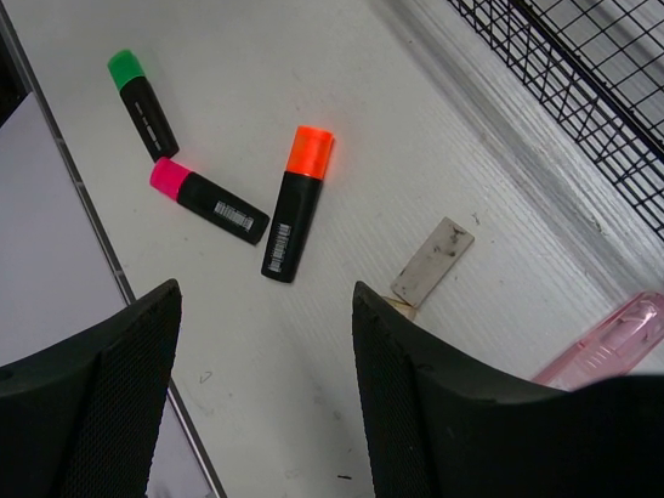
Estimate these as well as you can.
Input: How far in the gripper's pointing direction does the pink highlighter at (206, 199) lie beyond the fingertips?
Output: 16.1 cm.
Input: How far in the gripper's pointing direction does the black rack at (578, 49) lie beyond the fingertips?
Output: 16.8 cm.
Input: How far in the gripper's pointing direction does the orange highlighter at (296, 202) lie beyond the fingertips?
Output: 13.8 cm.
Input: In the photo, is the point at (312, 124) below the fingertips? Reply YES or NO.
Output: NO.
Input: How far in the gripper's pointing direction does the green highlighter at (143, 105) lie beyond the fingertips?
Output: 24.6 cm.
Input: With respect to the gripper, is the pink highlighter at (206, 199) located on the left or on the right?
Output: Left.
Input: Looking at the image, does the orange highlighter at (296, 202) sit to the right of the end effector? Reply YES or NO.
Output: YES.
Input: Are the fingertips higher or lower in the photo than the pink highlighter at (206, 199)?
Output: Lower.
